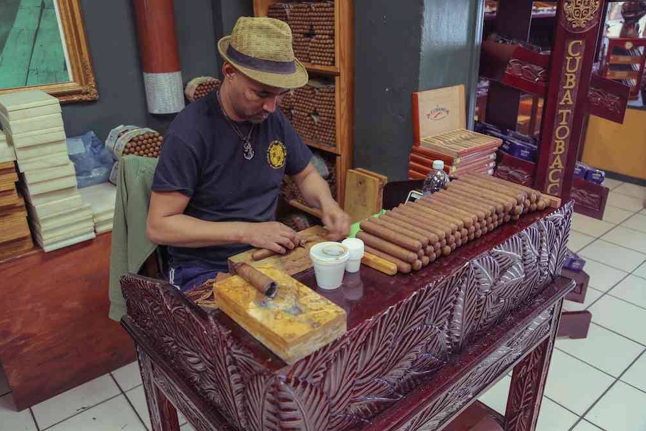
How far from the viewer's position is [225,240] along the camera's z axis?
1839 mm

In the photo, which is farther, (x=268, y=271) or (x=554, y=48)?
(x=554, y=48)

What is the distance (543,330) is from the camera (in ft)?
6.14

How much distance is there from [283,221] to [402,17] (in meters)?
1.89

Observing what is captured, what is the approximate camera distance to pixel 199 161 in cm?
188

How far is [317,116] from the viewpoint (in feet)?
11.4

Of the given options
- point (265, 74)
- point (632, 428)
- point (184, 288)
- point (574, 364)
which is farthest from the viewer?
point (574, 364)

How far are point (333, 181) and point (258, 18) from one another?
2.00 metres

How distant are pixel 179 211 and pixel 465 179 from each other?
3.61ft

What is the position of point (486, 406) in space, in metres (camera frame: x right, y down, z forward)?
(0.75, 0.87, 2.25)

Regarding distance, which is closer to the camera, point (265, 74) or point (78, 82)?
point (265, 74)

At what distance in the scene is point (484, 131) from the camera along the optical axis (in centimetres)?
319

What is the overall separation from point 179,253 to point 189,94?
187 cm

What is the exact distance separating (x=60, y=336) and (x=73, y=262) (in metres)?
0.41

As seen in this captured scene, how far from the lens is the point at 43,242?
2444mm

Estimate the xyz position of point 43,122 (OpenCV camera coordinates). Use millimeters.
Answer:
(-1298, -429, 2280)

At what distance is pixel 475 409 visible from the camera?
2.20 metres

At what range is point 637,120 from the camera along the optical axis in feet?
17.3

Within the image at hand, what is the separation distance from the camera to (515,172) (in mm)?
2911

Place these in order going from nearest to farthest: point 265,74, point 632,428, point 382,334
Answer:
point 382,334
point 265,74
point 632,428

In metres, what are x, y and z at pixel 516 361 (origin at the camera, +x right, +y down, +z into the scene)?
(0.70, 0.52, 1.77)

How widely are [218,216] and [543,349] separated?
4.61 feet

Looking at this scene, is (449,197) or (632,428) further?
(632,428)
